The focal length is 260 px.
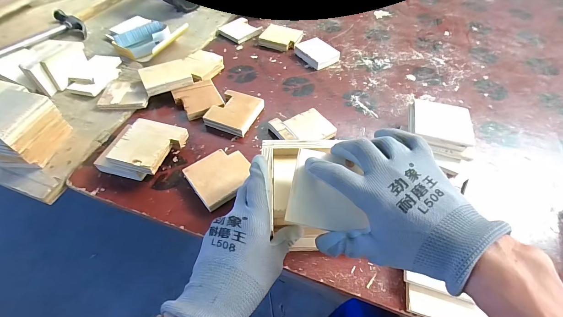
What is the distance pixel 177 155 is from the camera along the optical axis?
447mm

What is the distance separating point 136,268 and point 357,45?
112.9cm

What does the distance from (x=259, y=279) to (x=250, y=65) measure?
496 millimetres

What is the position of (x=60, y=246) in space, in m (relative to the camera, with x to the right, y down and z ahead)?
(-0.822, 0.327, 0.972)

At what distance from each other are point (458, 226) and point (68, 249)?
125.4 centimetres

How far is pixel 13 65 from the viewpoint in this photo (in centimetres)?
52.3

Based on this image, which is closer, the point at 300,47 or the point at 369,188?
the point at 369,188

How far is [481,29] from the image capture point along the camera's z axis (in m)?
0.709

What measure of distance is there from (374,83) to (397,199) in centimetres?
42.1

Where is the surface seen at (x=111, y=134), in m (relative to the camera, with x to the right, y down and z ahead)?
(-0.307, -0.042, 0.472)

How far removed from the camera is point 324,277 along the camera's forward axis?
33.5cm

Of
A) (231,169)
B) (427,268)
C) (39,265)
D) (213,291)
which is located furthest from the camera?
(39,265)

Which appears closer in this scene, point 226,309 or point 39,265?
point 226,309

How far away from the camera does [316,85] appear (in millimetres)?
565

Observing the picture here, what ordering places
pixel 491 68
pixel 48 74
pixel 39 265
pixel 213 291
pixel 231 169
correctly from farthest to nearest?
1. pixel 39 265
2. pixel 491 68
3. pixel 48 74
4. pixel 231 169
5. pixel 213 291

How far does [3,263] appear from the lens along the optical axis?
86.6 cm

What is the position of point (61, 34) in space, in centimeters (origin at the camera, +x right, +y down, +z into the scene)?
(-53.7, -30.3, 63.8)

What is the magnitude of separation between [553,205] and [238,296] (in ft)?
1.622

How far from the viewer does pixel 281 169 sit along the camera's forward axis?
0.341 meters

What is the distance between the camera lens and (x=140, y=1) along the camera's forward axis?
2.559 ft

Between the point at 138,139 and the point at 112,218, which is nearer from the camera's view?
the point at 138,139

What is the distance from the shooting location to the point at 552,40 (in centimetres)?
67.3
